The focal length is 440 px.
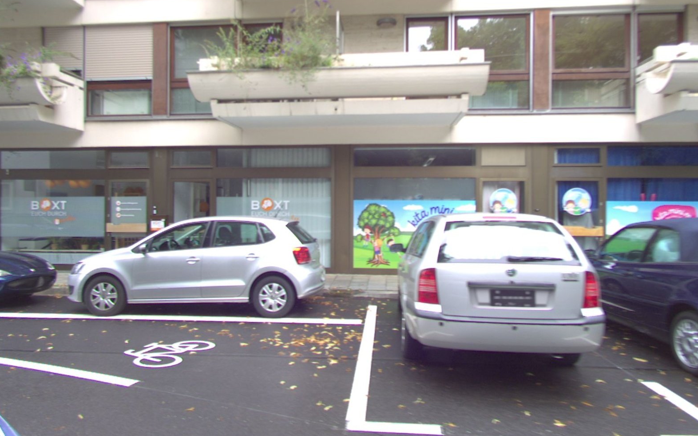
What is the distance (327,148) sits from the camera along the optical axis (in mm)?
9819

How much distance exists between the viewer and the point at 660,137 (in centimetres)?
897

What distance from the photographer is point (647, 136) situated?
9.01m

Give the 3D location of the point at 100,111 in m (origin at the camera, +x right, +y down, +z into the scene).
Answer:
(-5.94, -2.48, 10.47)

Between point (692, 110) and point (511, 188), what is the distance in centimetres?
336

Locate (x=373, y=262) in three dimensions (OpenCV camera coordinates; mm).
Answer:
(527, 924, 9635)

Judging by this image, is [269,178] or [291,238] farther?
[269,178]

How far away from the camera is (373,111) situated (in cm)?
811

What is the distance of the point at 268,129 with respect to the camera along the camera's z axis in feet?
31.7

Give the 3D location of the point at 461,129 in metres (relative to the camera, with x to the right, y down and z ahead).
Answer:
(2.36, -1.82, 9.30)

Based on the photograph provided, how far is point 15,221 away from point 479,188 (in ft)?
36.0

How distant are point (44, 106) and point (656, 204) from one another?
12587mm

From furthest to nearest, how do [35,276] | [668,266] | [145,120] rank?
[145,120]
[35,276]
[668,266]

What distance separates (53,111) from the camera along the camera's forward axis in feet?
29.8

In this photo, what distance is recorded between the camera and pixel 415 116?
8.39m

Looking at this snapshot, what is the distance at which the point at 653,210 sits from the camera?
359 inches

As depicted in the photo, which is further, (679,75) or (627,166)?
(627,166)

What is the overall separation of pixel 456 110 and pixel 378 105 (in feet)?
4.62

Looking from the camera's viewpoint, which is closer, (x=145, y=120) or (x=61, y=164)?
(x=145, y=120)

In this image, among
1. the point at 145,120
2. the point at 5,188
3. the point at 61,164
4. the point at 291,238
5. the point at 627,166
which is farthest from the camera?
the point at 61,164

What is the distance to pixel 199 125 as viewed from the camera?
9.81m

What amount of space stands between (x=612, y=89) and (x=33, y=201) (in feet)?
43.6

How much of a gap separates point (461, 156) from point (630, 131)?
12.8ft
